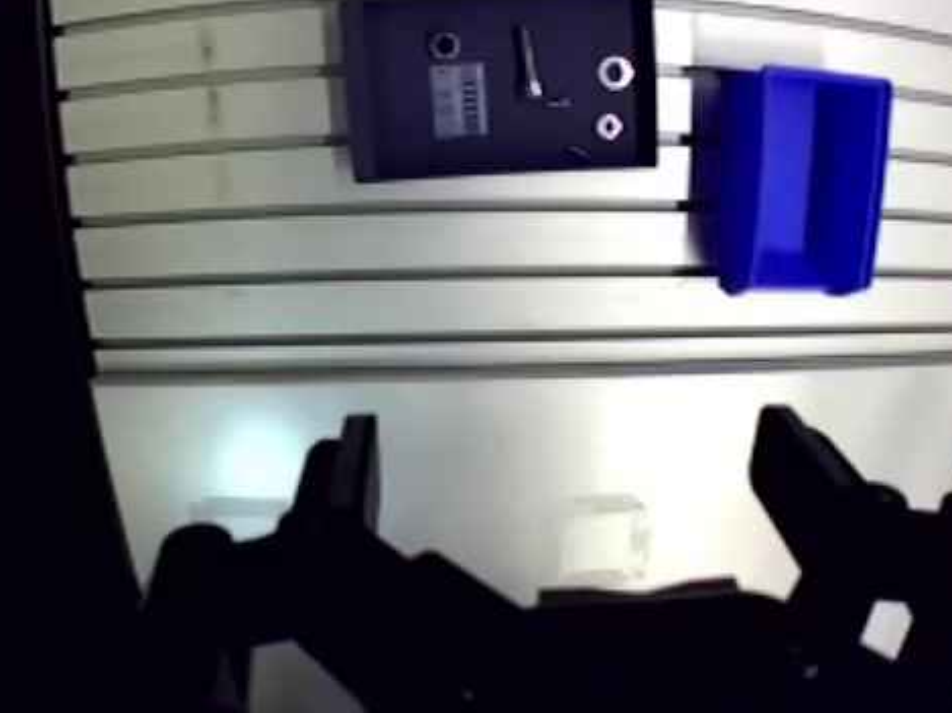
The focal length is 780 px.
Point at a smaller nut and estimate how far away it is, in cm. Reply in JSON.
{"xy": [609, 124], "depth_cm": 52.3}
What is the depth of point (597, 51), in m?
0.51
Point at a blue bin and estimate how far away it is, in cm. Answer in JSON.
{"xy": [804, 116], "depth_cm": 52.5}
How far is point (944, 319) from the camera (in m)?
0.58
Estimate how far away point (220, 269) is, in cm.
56.7
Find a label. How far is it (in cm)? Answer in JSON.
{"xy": [457, 78], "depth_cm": 51.4}
